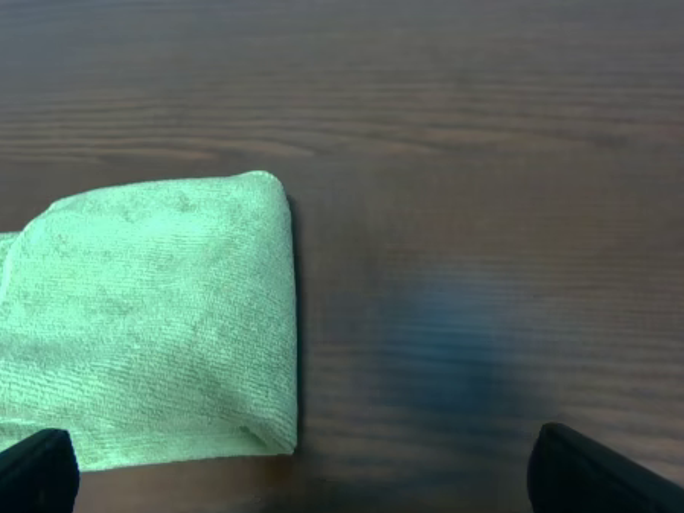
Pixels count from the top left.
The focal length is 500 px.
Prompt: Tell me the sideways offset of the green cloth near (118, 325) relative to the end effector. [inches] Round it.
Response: Just about 3 inches left.

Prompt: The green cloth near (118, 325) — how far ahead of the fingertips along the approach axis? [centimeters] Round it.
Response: Close to 9 centimeters.

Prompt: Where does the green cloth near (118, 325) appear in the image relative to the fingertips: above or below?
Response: In the image, the green cloth near (118, 325) is above the fingertips.

